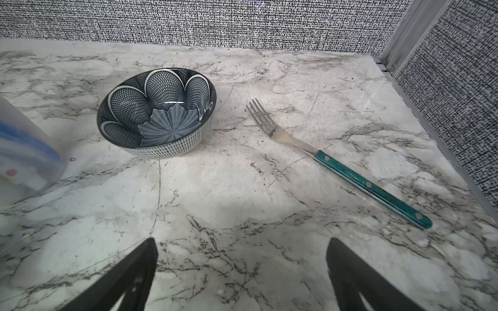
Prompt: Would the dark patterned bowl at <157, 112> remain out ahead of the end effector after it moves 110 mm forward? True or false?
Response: True

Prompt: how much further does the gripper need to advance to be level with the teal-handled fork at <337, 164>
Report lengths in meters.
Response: Around 0.107 m

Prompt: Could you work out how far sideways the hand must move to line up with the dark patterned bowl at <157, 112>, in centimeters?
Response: 11.0 cm to the left

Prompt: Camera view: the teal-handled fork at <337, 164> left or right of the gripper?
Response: Right

